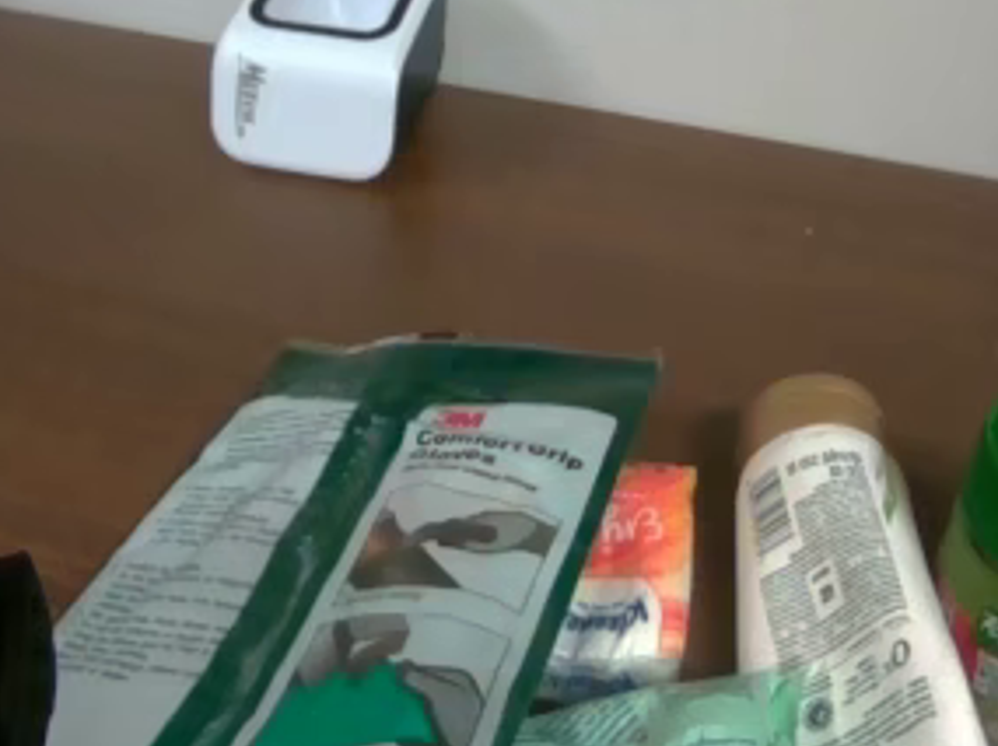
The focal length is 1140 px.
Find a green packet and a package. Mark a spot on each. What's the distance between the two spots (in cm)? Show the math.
Green packet: pixel (306, 628), depth ~ 27.7 cm
Package: pixel (618, 649), depth ~ 28.2 cm
Difference in the image plane ~ 7.7 cm
Depth difference = 28.2 - 27.7 = 0.5 cm
Total distance = sqrt(difference in the image plane**2 + depth difference**2) = sqrt(7.7**2 + 0.5**2) = 7.7 cm
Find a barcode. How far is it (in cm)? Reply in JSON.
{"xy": [768, 499], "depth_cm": 31.6}
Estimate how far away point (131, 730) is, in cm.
25.0
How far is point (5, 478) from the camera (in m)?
0.352
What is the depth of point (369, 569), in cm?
29.1
